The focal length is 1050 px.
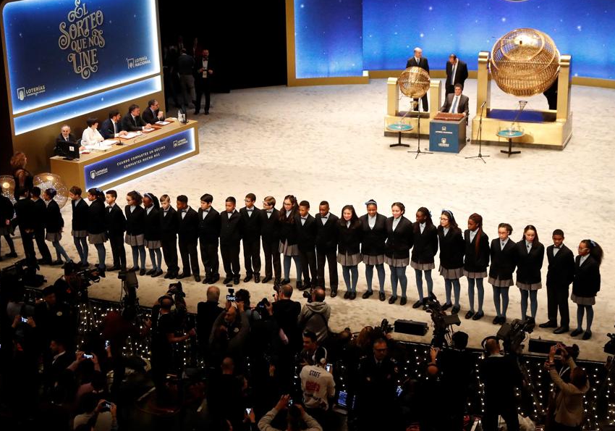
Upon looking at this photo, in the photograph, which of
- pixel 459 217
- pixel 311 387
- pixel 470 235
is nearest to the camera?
pixel 311 387

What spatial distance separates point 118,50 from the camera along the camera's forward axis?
66.9ft

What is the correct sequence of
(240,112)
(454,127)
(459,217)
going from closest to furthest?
(459,217), (454,127), (240,112)

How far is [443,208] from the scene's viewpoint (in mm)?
17133

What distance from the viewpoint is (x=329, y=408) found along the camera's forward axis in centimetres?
1086

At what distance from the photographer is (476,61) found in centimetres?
2588

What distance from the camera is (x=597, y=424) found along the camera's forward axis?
10.7 meters

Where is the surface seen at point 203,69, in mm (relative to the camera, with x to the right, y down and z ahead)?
(-2304, -3227, 23246)

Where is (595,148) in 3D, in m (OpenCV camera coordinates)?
(5.47, -1.27, 20.13)

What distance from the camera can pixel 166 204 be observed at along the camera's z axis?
14819 mm

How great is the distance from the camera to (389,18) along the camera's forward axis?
85.1ft

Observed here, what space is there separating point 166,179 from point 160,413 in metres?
8.64

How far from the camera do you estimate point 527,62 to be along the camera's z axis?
64.8ft

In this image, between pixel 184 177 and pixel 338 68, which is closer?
pixel 184 177

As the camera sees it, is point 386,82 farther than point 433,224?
Yes

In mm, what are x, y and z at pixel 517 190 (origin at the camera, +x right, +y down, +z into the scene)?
(3566, -431, 17937)

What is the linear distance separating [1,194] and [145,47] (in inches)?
242

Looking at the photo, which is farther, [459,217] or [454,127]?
[454,127]

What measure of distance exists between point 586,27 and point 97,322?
15537mm

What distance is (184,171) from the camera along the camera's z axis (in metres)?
19.8

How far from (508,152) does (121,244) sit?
8365 mm

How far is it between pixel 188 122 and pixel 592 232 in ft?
27.4

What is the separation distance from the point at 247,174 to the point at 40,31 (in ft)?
14.7
